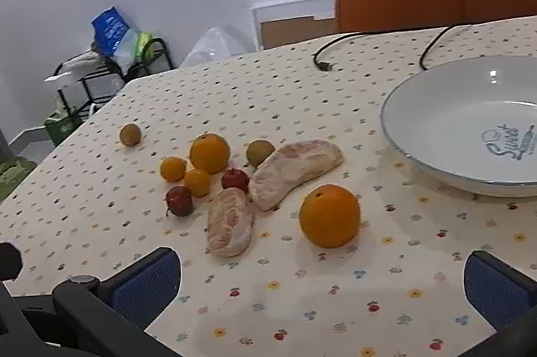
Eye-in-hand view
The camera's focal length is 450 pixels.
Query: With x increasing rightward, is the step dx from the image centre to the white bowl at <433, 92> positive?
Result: Yes.
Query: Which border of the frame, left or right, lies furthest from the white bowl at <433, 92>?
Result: Left.
